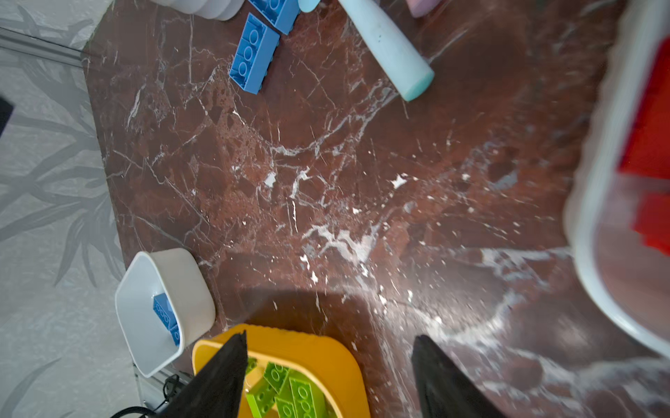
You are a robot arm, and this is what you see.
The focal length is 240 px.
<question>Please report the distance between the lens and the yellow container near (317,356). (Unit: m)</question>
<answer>Approximately 0.235 metres.</answer>
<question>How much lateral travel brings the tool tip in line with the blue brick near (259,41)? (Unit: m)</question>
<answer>Something like 0.066 metres to the left.</answer>
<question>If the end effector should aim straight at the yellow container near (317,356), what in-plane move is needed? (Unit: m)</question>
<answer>Needs 0.006 metres to the left and 0.140 metres down to point at the yellow container near (317,356).</answer>
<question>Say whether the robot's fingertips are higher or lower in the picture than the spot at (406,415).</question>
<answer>In the picture, the robot's fingertips appear higher than the spot at (406,415).</answer>
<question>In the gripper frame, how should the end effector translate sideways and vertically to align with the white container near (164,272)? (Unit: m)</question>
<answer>In gripper coordinates, pointing the fingers straight at the white container near (164,272) calls for a shift of 0.238 metres to the left and 0.148 metres down.</answer>
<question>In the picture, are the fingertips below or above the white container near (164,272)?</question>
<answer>The fingertips appear below the white container near (164,272) in the picture.</answer>
